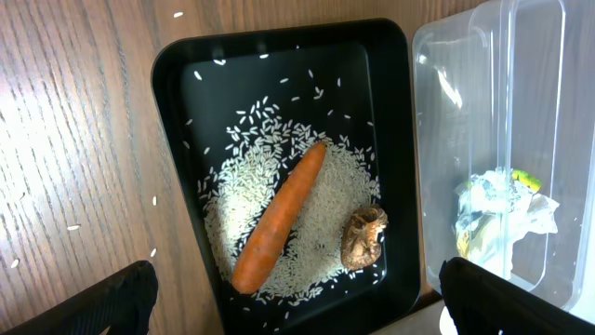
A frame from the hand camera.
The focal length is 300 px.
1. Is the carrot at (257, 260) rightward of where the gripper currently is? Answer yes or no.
no
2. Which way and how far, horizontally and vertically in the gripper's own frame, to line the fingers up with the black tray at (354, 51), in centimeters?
right by 4.7cm and up by 4.8cm
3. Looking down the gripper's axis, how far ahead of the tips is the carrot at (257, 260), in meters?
roughly 0.105m
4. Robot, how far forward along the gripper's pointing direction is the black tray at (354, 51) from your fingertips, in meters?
roughly 0.205m
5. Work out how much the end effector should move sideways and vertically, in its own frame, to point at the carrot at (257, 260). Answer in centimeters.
left by 3.2cm and down by 9.2cm
